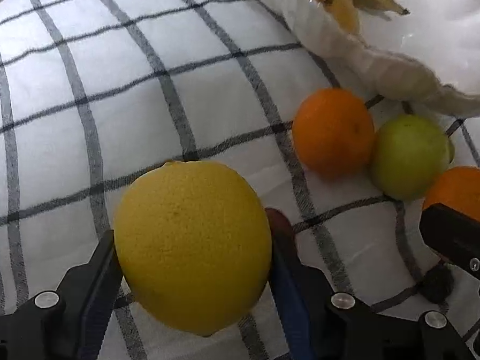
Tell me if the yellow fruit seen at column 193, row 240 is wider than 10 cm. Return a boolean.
False
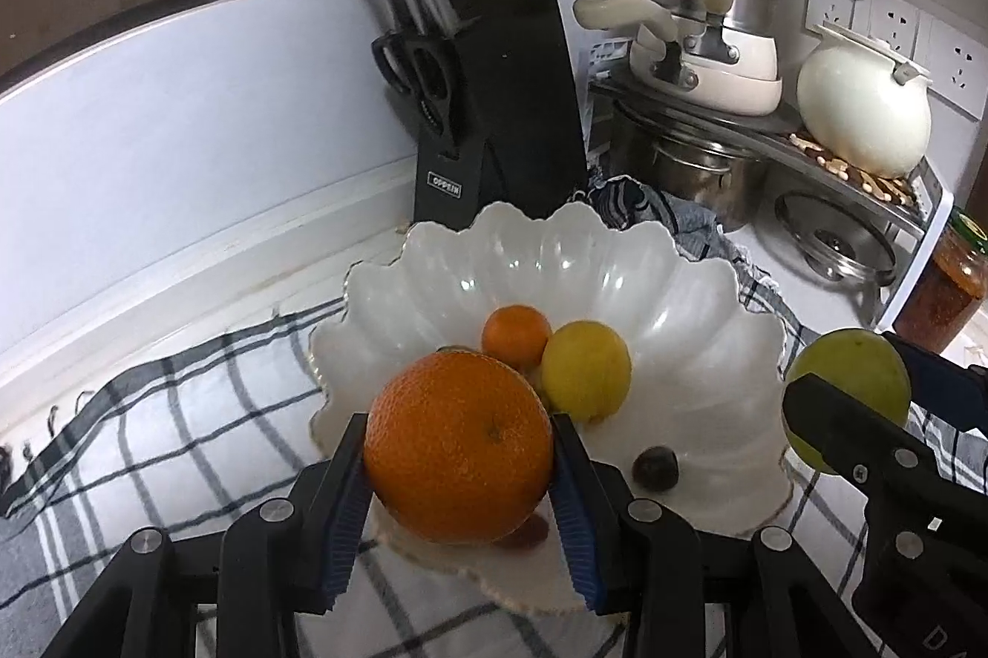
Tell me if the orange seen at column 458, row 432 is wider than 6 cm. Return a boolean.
False
